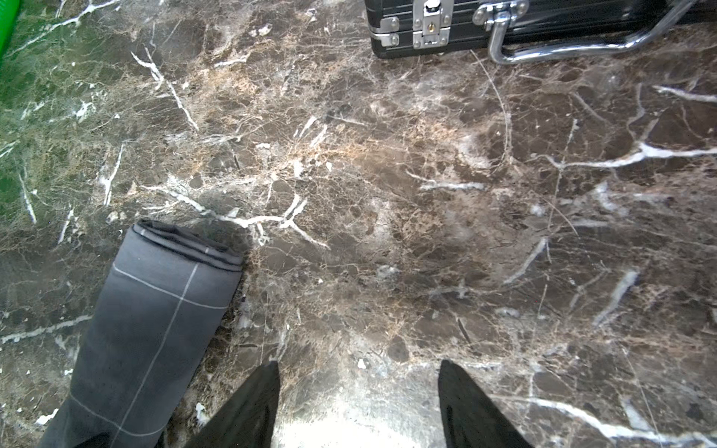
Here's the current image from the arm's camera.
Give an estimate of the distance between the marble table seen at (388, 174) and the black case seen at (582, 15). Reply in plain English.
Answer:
The segment joining the marble table seen at (388, 174) and the black case seen at (582, 15) has a length of 6.7 in.
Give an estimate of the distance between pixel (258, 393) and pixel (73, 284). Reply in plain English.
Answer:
The segment joining pixel (258, 393) and pixel (73, 284) has a length of 13.4 in.
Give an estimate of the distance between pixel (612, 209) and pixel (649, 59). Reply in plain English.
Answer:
The segment joining pixel (612, 209) and pixel (649, 59) has a length of 4.4 in.
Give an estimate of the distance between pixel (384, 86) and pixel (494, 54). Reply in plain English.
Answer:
The segment joining pixel (384, 86) and pixel (494, 54) has a length of 3.5 in.
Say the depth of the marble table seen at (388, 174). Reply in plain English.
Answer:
The distance between the lens and the marble table seen at (388, 174) is 8.5 in.
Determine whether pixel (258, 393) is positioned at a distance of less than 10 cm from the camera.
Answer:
Yes.
